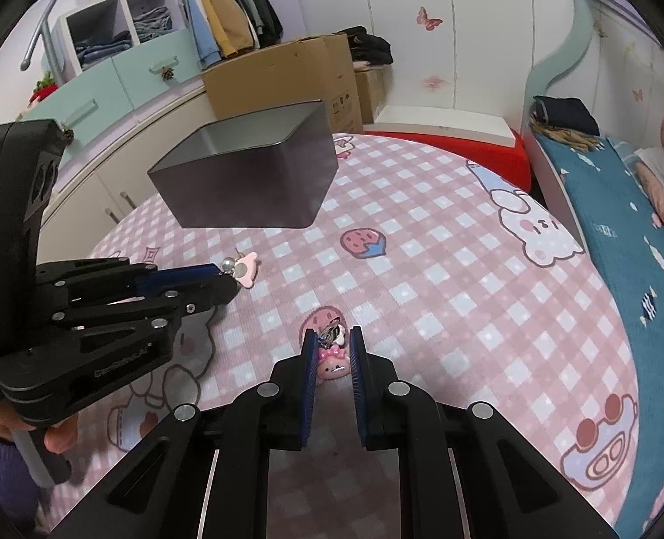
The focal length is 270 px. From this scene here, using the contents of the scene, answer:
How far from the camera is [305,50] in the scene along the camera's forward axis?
56.3 centimetres

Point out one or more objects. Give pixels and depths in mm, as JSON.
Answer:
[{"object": "pink bow-topped cartoon charm", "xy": [333, 364], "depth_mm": 127}]

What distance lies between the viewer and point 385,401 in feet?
0.248

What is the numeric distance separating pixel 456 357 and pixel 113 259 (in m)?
0.214

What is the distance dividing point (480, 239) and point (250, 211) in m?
0.167

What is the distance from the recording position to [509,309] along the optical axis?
0.126m

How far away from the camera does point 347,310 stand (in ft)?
0.484

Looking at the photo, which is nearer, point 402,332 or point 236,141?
point 402,332

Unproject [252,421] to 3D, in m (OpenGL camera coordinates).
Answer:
(-0.022, -0.042, -0.064)

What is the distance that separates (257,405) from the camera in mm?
71

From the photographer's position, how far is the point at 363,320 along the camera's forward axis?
0.465 ft

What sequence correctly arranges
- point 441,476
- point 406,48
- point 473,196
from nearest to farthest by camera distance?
point 441,476, point 473,196, point 406,48

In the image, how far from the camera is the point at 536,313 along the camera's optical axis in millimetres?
120

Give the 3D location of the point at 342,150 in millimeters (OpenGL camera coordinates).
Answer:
(11, 127, -269)

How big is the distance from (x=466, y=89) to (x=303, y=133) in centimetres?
138.6

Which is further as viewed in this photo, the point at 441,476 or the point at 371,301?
the point at 371,301

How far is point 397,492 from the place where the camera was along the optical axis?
0.273 ft

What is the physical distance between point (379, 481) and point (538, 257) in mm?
163
